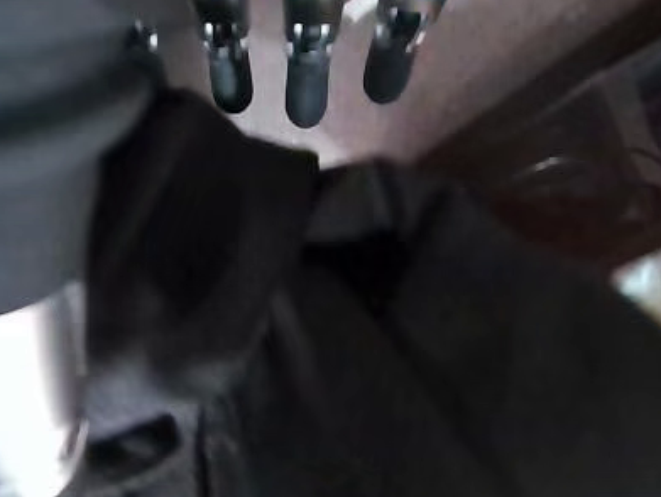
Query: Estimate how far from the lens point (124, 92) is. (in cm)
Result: 6 cm.
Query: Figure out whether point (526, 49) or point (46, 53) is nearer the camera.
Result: Point (46, 53).
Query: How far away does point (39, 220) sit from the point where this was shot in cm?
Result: 6 cm.
